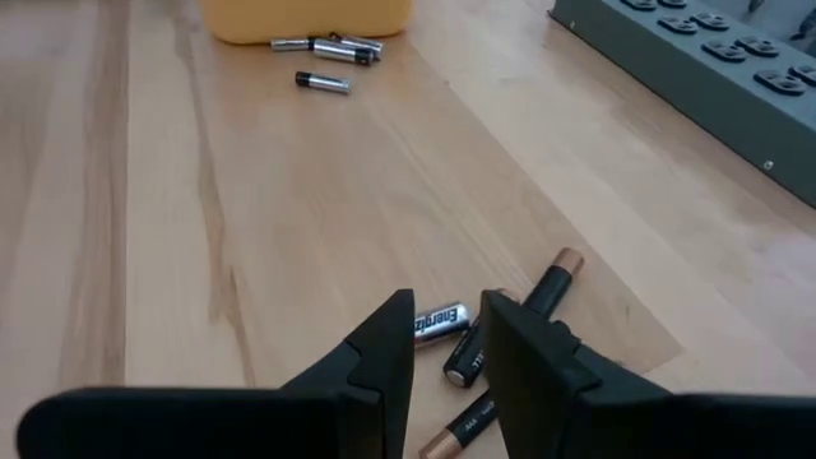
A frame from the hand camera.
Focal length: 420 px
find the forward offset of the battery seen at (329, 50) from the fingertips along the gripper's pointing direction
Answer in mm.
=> 282 mm
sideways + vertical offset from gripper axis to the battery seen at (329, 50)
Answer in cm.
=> 7.9 cm to the left / 7.7 cm up
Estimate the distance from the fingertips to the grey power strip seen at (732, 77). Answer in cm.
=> 32.9 cm
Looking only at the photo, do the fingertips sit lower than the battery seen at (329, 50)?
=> yes
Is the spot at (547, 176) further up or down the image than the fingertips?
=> up
